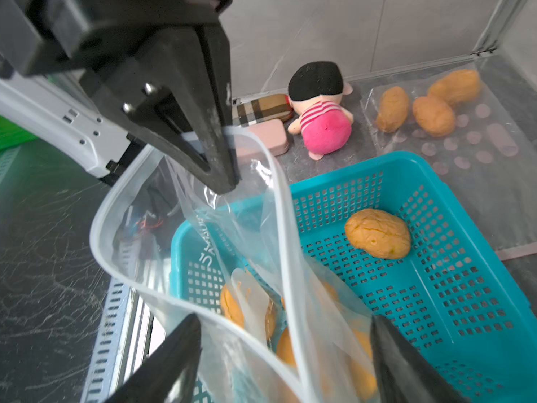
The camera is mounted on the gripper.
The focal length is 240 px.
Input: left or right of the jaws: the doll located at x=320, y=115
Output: right
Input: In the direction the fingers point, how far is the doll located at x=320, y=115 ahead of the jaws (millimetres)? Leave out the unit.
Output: 386
